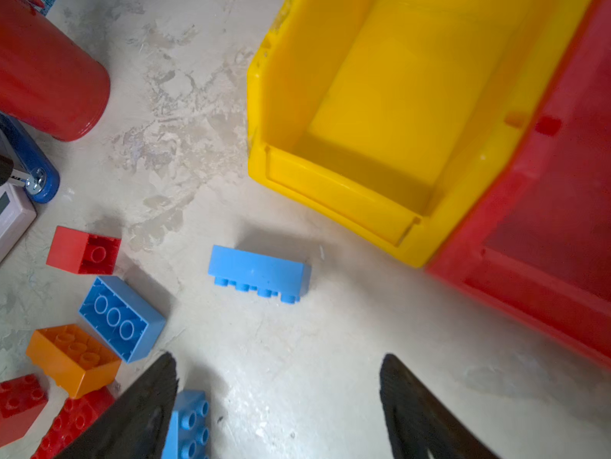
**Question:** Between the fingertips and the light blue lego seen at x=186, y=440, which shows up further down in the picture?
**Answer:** The light blue lego seen at x=186, y=440.

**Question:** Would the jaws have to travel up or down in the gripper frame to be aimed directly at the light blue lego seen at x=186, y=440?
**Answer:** Down.

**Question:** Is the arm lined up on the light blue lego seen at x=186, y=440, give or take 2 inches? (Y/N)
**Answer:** N.

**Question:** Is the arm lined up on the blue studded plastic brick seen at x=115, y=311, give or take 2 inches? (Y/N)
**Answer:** N.

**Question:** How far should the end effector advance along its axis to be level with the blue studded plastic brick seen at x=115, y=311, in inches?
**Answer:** Approximately 3.7 inches.

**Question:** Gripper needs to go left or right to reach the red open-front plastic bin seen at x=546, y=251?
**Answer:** Right.

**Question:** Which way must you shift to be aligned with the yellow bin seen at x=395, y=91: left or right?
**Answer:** Right.

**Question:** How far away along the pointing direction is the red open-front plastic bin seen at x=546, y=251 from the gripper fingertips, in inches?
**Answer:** Approximately 2.6 inches.

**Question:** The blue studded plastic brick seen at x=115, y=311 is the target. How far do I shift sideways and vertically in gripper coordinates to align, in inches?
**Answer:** Left 5.2 inches, then down 2.3 inches.

